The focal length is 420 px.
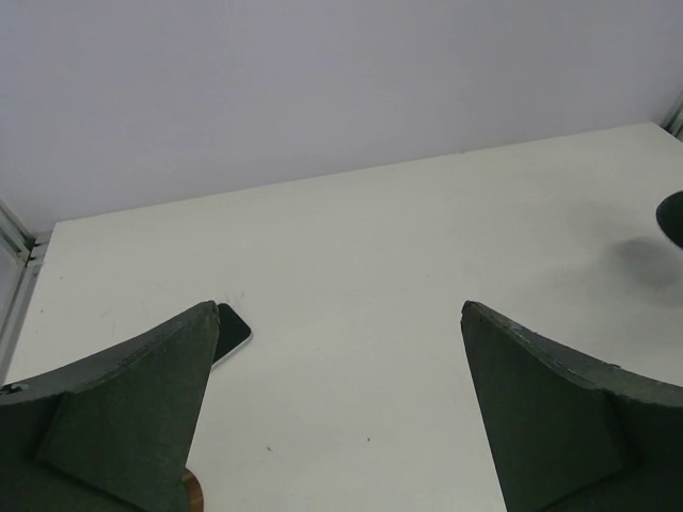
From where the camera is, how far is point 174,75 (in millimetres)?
548

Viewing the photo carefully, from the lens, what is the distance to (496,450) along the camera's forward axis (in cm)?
11.6

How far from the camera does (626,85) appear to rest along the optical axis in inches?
28.71

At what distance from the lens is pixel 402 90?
0.639 metres

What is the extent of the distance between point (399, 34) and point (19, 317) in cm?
67.0

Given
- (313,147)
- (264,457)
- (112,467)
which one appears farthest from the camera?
(313,147)

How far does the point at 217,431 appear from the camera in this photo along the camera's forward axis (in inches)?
17.34

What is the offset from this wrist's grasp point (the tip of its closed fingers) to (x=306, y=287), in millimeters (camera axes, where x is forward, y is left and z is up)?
(414, 48, -16)

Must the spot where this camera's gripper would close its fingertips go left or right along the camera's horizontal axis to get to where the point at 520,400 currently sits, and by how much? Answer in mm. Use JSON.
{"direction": "right", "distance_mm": 44}

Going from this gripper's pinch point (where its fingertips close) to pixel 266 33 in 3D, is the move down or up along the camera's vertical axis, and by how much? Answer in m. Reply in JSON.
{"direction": "up", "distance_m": 0.313}

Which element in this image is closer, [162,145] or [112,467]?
[112,467]

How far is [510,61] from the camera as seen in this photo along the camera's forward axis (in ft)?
2.115

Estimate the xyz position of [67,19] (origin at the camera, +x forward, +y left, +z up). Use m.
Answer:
(0.477, 0.318, 0.280)

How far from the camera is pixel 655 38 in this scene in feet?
2.214

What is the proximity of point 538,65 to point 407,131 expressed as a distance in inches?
9.01

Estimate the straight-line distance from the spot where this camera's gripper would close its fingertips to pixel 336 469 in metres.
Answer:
0.323

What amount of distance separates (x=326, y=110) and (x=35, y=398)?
2.047 ft

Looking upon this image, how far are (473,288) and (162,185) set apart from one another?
50.0 cm

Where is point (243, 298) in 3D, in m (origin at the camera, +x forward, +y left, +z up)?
(0.555, 0.132, -0.047)

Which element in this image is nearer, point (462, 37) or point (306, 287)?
point (306, 287)

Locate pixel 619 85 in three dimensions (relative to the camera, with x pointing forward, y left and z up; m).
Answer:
(0.726, -0.483, 0.310)

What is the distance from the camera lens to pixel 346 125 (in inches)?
26.08

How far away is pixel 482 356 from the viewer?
0.126 metres

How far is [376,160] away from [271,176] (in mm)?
182

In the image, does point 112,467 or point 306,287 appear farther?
point 306,287

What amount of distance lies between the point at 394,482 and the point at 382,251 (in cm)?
30.4

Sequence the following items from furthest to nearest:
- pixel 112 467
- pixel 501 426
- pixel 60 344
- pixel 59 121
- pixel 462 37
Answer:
pixel 462 37 > pixel 59 121 > pixel 60 344 > pixel 501 426 > pixel 112 467
